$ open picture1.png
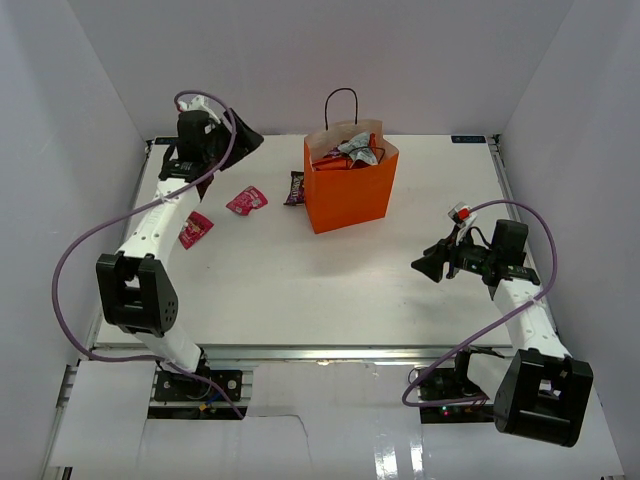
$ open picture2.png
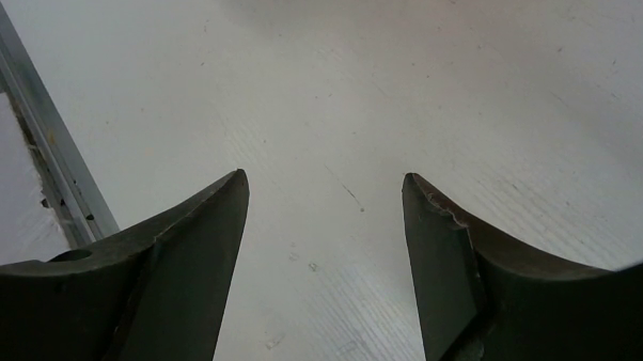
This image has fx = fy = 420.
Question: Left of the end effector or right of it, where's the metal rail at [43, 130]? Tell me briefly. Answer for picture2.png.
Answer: Pretty sure it's left.

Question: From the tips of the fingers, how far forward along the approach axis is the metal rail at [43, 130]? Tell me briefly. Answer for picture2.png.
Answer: 16.6cm ahead.

